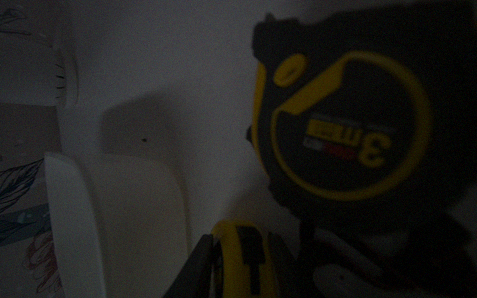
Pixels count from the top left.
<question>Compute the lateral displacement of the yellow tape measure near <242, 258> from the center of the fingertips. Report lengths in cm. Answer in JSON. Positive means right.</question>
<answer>{"right_cm": 0.1}</answer>
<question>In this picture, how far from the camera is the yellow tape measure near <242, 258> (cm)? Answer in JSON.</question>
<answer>{"value_cm": 8.1}</answer>
